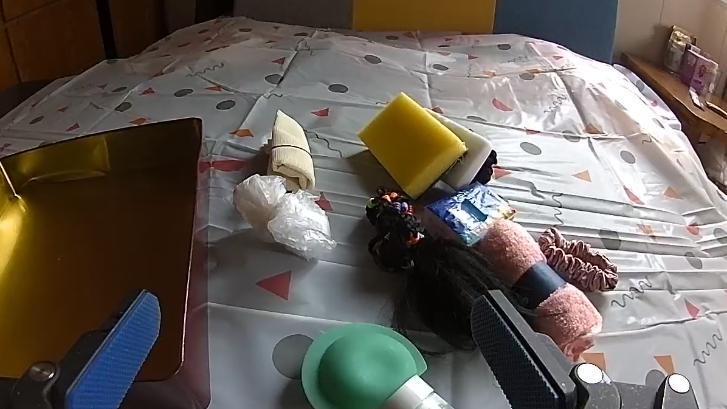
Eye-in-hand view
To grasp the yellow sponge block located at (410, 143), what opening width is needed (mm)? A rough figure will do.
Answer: around 67 millimeters
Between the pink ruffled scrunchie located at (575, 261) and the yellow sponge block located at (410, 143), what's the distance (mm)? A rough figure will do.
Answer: around 189 millimeters
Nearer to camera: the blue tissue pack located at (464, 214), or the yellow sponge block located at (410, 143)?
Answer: the blue tissue pack
